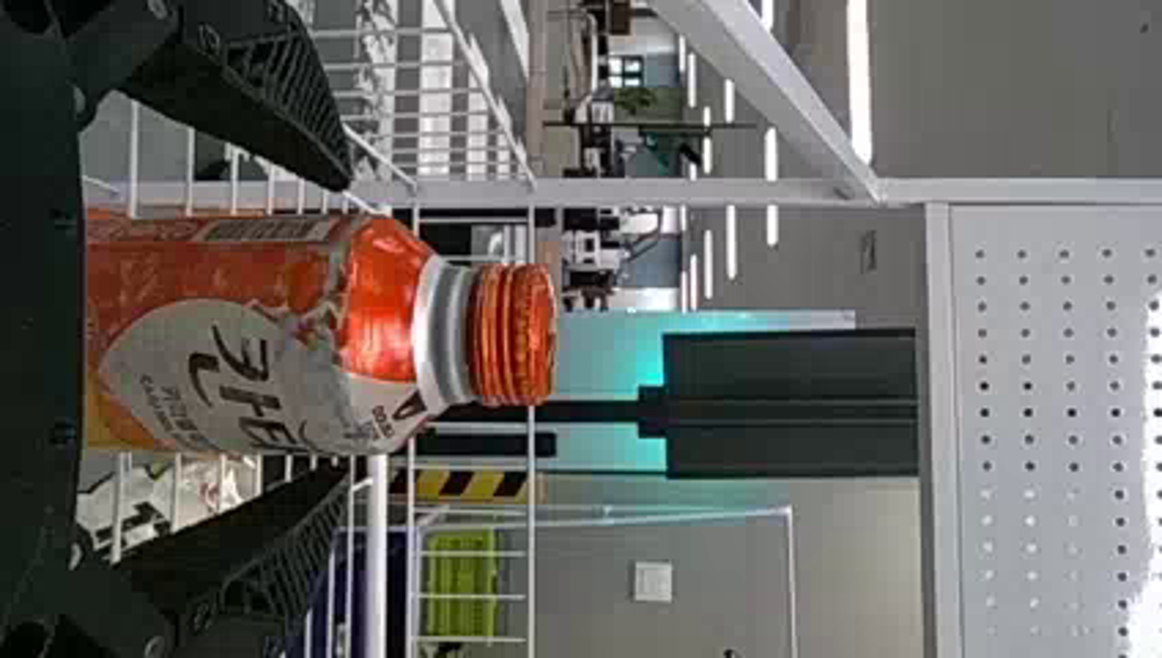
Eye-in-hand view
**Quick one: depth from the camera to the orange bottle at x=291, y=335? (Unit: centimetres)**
13.1 cm

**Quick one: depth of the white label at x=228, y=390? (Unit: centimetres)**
13.6 cm

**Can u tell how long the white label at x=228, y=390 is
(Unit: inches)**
2.6 in

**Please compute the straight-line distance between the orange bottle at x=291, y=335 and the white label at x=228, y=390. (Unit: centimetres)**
2.2 cm

